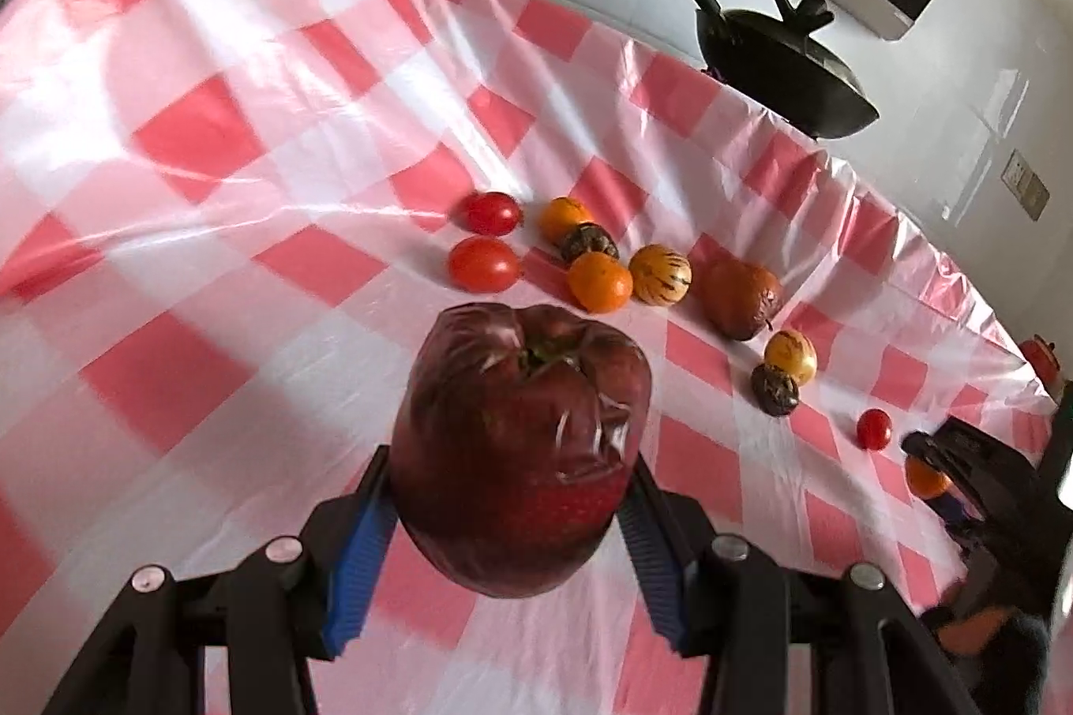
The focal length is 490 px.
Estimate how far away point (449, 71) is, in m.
0.343
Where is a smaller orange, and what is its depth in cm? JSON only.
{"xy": [601, 284], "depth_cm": 29.5}
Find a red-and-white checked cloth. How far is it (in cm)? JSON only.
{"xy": [171, 234], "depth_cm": 20.4}
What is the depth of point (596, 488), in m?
0.088
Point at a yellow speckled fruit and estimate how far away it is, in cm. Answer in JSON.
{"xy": [662, 274], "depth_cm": 33.3}
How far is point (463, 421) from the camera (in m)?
0.085
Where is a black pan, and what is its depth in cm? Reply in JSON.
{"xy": [768, 56], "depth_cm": 46.1}
